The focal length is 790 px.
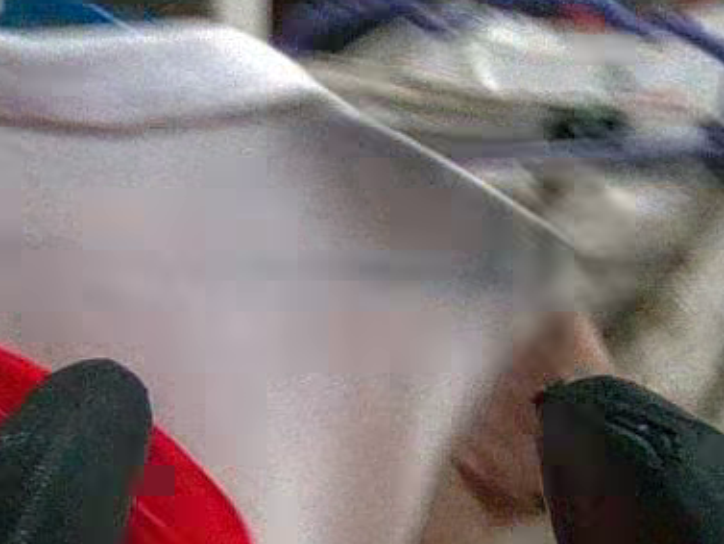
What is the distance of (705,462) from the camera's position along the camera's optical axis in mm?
74

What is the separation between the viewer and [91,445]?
7.6cm

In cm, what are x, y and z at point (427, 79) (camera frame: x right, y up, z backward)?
(3.4, 10.3, -44.0)

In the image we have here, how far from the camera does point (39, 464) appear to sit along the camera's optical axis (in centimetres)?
6.7

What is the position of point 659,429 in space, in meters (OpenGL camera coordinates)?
(0.029, -0.016, -0.080)

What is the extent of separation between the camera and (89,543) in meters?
0.072

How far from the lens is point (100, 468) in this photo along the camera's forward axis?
78mm

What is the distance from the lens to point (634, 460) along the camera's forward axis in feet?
0.254

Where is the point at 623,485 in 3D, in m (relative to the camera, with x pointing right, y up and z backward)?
(0.026, -0.021, -0.079)

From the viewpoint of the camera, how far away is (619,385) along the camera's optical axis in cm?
9.1

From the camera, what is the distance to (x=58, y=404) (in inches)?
3.12

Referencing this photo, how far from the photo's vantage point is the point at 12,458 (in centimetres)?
6.8

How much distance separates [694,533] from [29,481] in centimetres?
5.7
